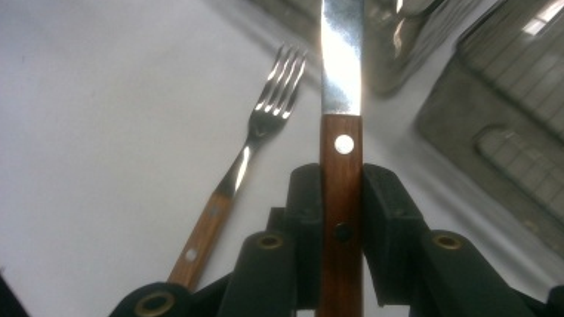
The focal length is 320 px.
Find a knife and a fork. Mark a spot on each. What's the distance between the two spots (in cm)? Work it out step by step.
Knife: at (339, 311), depth ≈ 8.2 cm
Fork: at (271, 111), depth ≈ 21.5 cm
Gap in the image plane ≈ 8.1 cm
Depth gap = 21.5 - 8.2 = 13.3 cm
Total distance = √(gap in the image plane² + depth gap²) = √(8.1² + 13.3²) = 15.6 cm
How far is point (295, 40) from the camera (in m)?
0.230
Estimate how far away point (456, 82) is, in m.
0.143
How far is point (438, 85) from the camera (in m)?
0.157
